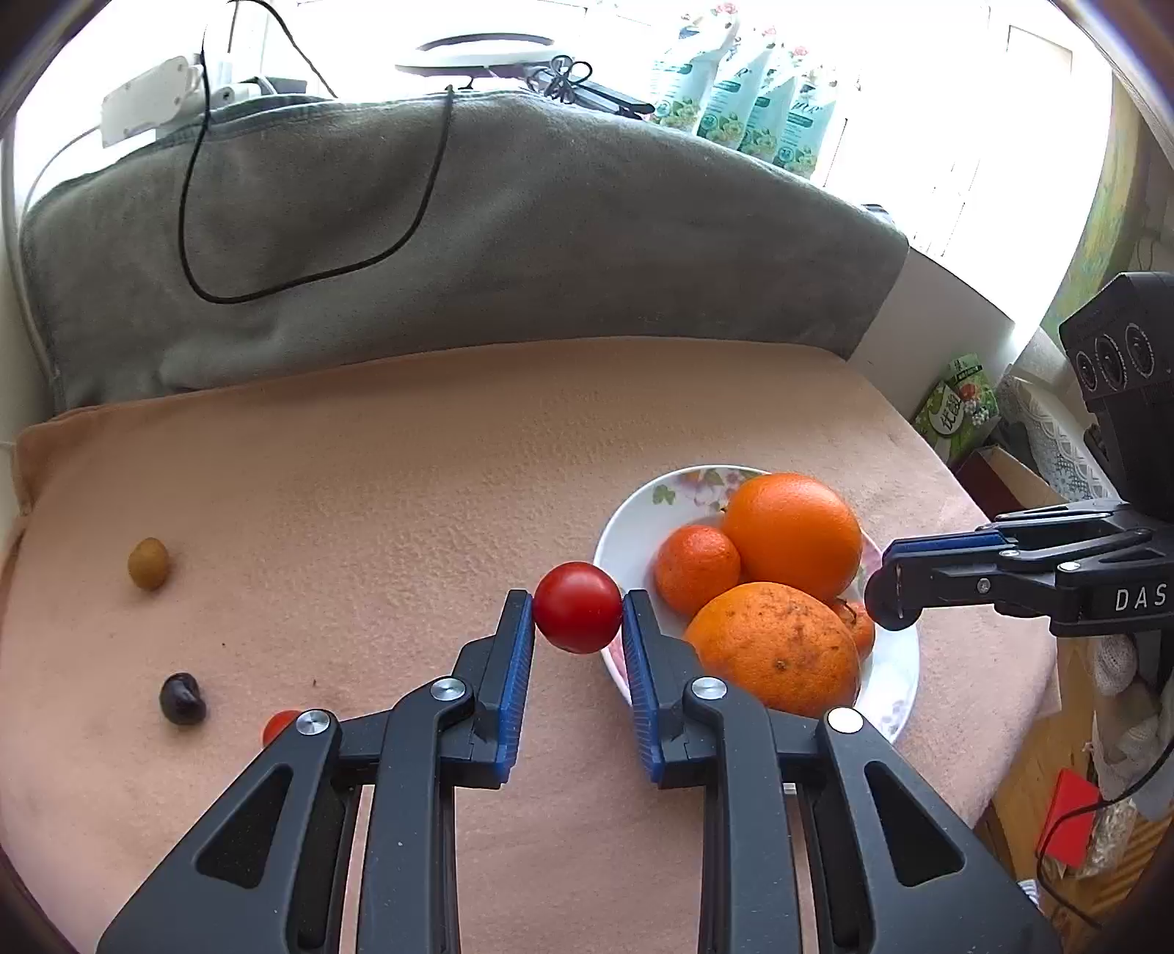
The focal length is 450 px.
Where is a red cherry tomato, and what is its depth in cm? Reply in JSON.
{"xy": [577, 597], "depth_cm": 11.4}
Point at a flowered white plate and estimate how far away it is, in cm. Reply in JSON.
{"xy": [690, 494], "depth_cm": 23.9}
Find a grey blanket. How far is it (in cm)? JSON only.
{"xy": [569, 220], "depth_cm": 25.0}
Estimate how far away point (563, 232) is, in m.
0.256
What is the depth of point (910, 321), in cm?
47.9
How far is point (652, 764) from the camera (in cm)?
6.8
